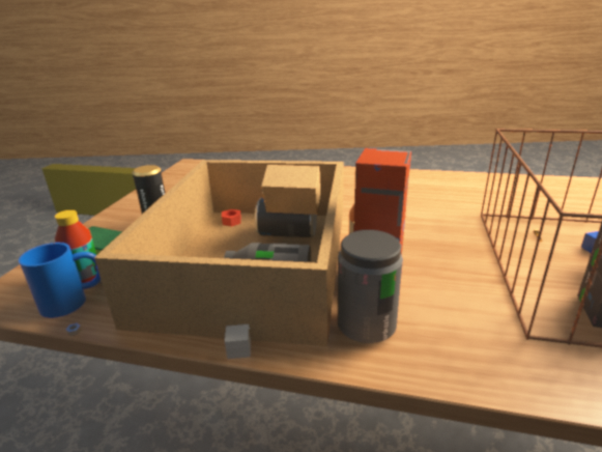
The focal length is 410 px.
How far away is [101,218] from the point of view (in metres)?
0.922

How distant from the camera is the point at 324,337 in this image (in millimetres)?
538

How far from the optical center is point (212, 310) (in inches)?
21.43

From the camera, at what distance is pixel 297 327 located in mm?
537

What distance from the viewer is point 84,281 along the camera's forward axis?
68.0cm

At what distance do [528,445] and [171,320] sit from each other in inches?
44.11

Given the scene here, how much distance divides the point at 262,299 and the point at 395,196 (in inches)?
9.01

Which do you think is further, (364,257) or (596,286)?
(596,286)

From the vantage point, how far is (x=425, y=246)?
0.767 meters

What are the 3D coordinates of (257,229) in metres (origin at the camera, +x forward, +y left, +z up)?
(0.783, 0.082, -0.007)

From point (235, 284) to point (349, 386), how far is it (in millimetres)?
183

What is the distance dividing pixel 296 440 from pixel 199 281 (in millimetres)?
875

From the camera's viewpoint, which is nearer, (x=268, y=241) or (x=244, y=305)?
(x=244, y=305)

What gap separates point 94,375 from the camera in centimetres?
143.8

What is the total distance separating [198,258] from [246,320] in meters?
0.104

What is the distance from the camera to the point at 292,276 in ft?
1.645

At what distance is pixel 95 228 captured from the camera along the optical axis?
79.4 cm

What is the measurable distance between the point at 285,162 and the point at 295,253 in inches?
10.69

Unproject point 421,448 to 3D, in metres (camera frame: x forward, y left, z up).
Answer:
(1.164, -0.337, -0.623)

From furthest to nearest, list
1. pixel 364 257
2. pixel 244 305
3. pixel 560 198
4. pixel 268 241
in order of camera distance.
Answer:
1. pixel 560 198
2. pixel 268 241
3. pixel 244 305
4. pixel 364 257

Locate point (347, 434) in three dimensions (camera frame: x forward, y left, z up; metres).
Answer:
(1.208, -0.136, -0.608)

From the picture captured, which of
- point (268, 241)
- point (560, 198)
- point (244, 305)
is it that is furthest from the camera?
point (560, 198)
